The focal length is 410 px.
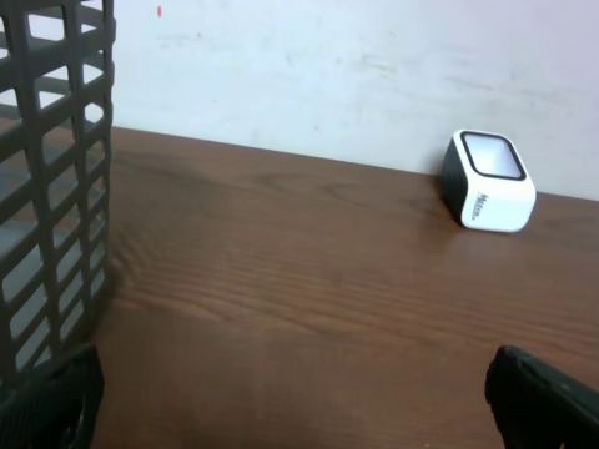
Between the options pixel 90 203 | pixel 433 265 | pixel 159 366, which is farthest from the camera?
pixel 433 265

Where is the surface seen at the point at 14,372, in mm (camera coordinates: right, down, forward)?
(-123, 64, 170)

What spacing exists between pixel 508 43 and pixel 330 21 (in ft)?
0.79

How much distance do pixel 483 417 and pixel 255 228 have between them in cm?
26.2

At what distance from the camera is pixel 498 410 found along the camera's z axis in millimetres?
92

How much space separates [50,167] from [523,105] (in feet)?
2.02

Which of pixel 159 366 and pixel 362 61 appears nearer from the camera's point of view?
pixel 159 366

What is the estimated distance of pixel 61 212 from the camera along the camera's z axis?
185 mm

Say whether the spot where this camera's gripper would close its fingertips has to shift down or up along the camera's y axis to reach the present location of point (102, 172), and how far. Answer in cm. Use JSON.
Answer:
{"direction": "up", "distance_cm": 6.3}

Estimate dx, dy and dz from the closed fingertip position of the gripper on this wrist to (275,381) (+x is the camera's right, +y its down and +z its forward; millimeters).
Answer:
(-14, 74, 184)

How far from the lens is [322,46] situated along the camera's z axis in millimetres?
547

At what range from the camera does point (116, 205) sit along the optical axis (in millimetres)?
420

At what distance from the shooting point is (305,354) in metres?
0.30

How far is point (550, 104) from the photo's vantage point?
585mm

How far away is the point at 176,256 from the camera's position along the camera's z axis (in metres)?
0.37

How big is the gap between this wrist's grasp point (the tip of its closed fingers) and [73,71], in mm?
157

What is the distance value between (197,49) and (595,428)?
23.04 inches

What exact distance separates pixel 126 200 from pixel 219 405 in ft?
0.86

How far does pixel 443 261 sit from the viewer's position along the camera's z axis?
0.44m

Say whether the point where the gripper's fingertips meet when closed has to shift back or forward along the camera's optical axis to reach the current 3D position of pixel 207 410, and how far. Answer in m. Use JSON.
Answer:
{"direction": "forward", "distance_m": 0.156}

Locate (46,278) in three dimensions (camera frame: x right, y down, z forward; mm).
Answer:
(-117, 25, 184)

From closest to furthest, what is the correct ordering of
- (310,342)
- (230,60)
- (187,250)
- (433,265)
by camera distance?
(310,342) → (187,250) → (433,265) → (230,60)

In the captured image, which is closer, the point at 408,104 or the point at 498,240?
the point at 498,240

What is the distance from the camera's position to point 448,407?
0.936 feet

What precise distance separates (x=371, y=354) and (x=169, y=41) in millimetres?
478

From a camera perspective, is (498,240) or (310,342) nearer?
(310,342)

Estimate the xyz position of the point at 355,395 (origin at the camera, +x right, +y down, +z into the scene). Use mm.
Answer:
(38, 119, 280)
